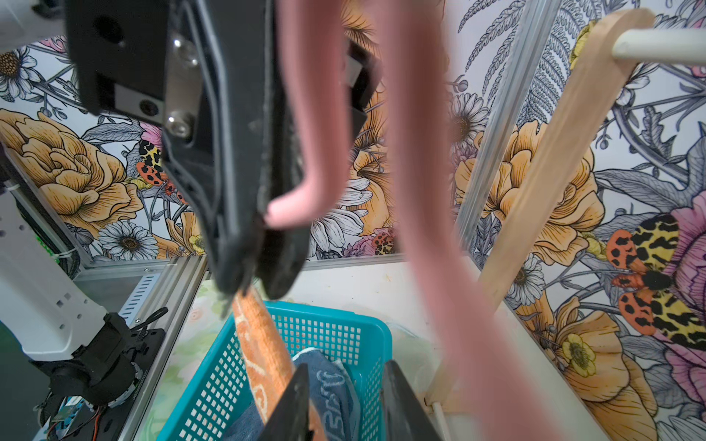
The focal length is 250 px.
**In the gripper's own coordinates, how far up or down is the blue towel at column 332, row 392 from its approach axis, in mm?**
291 down

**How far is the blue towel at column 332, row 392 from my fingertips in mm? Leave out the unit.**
340

